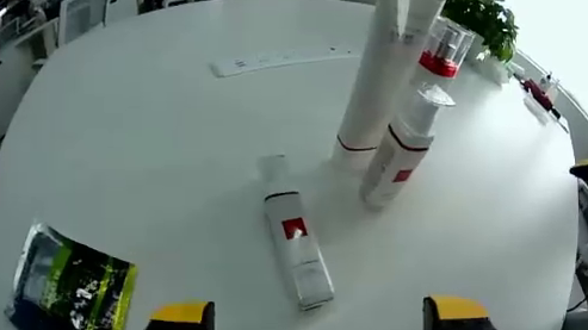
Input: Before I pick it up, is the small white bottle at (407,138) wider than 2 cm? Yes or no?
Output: Yes.
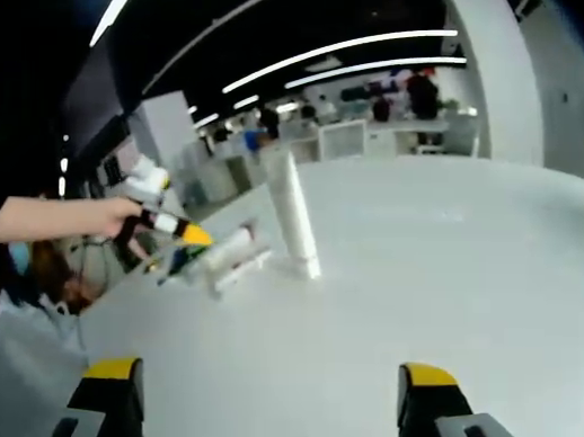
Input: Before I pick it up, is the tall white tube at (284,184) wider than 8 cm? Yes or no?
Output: No.
